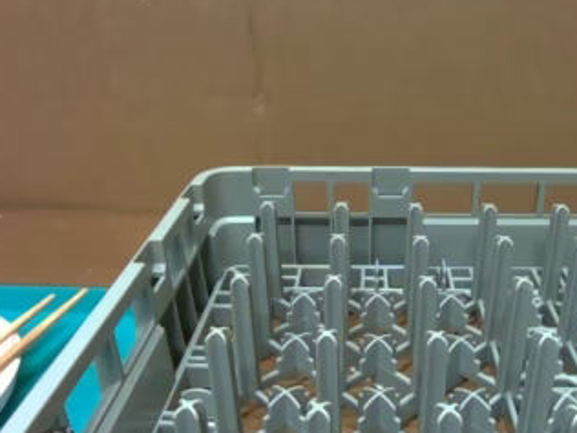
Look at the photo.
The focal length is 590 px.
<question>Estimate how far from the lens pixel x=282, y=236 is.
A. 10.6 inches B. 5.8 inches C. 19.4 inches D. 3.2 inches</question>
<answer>C</answer>
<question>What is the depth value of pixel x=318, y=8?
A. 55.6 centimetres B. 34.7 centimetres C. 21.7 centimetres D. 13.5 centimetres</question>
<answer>A</answer>
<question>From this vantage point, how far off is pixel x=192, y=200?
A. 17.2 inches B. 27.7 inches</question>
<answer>A</answer>
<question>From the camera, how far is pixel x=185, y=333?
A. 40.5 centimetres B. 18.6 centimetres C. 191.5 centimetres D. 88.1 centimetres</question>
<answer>A</answer>
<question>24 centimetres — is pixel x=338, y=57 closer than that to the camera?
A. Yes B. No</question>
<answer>B</answer>
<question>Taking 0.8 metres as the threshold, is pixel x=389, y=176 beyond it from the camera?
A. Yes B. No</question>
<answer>B</answer>
